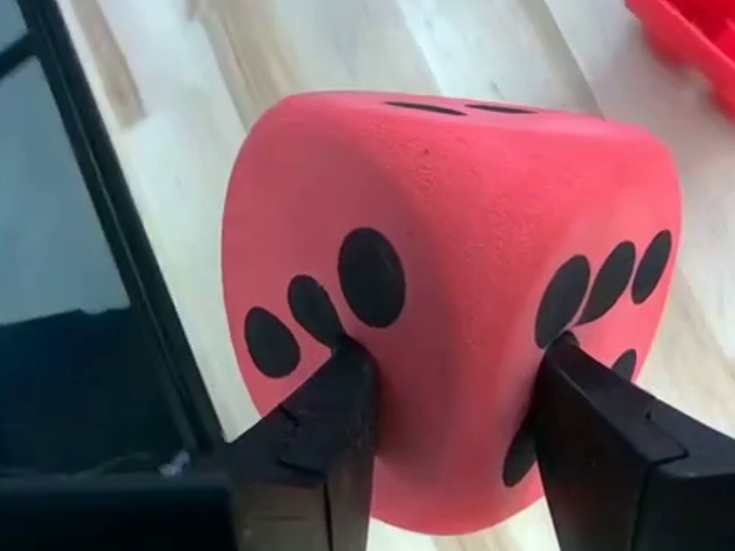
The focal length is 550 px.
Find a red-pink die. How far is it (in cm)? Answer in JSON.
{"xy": [445, 293], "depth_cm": 8.2}
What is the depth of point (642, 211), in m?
0.10
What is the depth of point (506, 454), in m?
0.09
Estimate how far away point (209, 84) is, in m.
0.23
